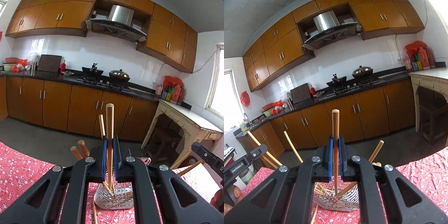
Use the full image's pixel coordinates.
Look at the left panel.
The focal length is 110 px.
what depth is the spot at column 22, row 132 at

106.6 cm

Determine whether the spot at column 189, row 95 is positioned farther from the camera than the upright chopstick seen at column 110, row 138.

Yes

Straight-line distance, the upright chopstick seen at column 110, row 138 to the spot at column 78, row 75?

167.2 cm

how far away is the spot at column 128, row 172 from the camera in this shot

6.9 cm

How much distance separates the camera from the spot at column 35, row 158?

84.5 cm

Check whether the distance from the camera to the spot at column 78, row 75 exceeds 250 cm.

No

